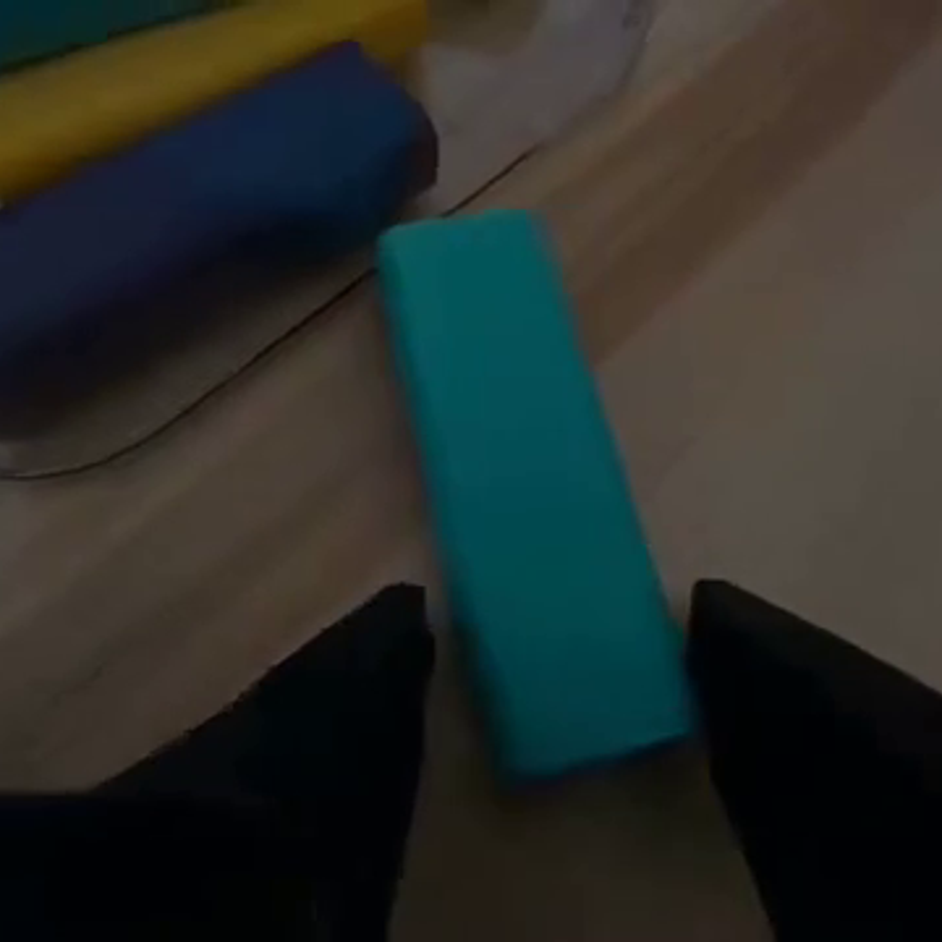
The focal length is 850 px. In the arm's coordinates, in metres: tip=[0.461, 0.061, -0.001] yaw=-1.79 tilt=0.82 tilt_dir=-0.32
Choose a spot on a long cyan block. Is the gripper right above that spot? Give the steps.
Long cyan block: pixel (524, 498)
Spot straight below the gripper: (569, 627)
Offset right in the picture ≈ -0.008 m
Offset up in the picture ≈ 0.009 m
Picture right, in the arm's axes = (cos(yaw), sin(yaw)) = (cos(-1.79), sin(-1.79)) = (-0.217, -0.976)
Picture up, in the arm's axes = (-sin(yaw), cos(yaw)) = (0.976, -0.217)
Move = offset right · picture right + offset up · picture up = -0.008 · (-0.217, -0.976) + 0.009 · (0.976, -0.217) = (0.011, 0.006) m
Target = tip + move = (0.461, 0.061) + (0.011, 0.006) = (0.472, 0.067) m
Distance to move = √(0.011² + 0.006²) = 0.013 m
Lined up (within 0.02 m)? 0.013 < 0.02, so yes
